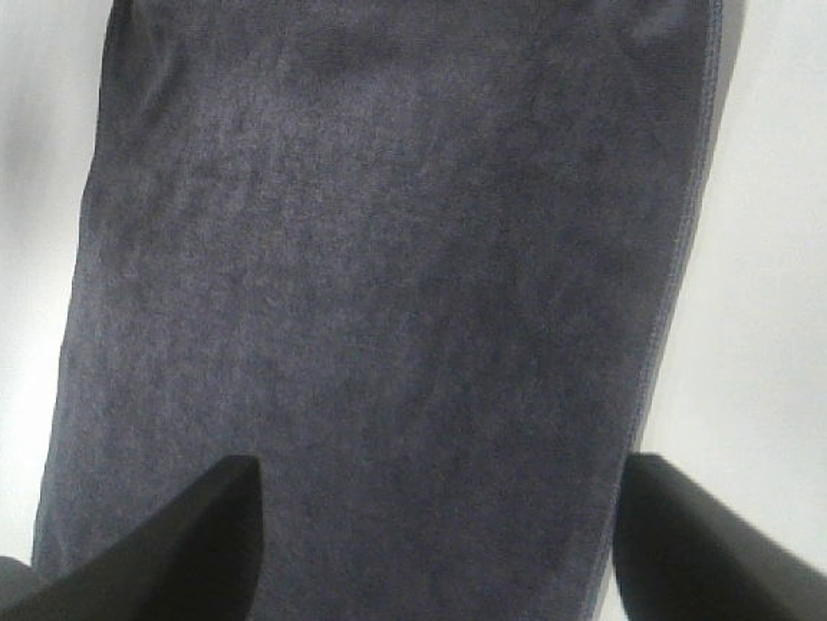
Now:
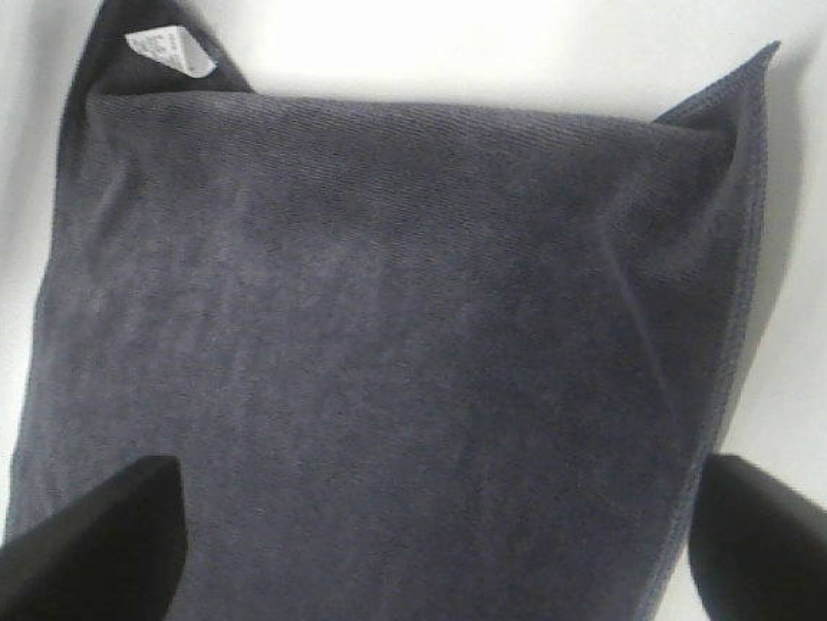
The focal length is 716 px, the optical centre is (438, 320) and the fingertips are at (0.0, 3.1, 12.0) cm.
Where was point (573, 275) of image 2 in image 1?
[578, 65]
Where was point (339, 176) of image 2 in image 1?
[373, 20]
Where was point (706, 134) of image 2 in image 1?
out of view
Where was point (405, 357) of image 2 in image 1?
[440, 167]
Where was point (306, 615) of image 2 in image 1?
[366, 418]
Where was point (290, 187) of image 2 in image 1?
[329, 39]
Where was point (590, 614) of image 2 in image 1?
[619, 339]
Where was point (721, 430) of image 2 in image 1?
[707, 156]
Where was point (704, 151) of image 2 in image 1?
out of view
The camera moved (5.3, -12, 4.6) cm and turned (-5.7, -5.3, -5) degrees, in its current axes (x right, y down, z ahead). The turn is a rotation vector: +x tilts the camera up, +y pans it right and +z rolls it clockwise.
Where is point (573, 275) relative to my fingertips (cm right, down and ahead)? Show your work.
Match in image 1: (578, 65)
Lens distortion: small
Without the rotation = (578, 65) rotated by (5.7, 5.3, 5) degrees = (682, -9)
Shift in y = -9 − 275 = -284 px
Pixels from centre = -9 − 320 = -329 px
Depth = (focal length × move down − pixels from centre × move ahead) / shift = (716 × (-12) − (-329) × 4.6) / (-284) = (-8592 − (-1513.4)) / (-284) = -7078.6 / (-284) = 24.9 cm
Right of the camera = (x − centre x) × depth / focal length = (573 − 438) × 24.9 / 716 = 4.7 cm
Down from the camera = (y − centre y) × depth / focal length = (275 − 320) × 24.9 / 716 = -1.6 cm
Offset = (right, down, depth) − fingertips = (4.7, -1.6, 24.9) − (0.0, 3.1, 12.0) = (4.7, -4.7, 12.9) cm
If I closed now, would that point be between the fingertips? no
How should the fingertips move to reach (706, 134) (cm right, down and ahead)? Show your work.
Match in image 1: out of view, so can't triangulate
Estimated depth ≈ 23.1 cm
Right of the camera = (x − centre x) × depth / focal length = (706 − 438) × 23.1 / 716 = 8.6 cm
Down from the camera = (y − centre y) × depth / focal length = (134 − 320) × 23.1 / 716 = -6.0 cm
Offset = (right, down, depth) − fingertips = (8.6, -6.0, 23.1) − (0.0, 3.1, 12.0) = (8.6, -9.1, 11.1) cm
If I closed now, would that point be between the fingertips? no
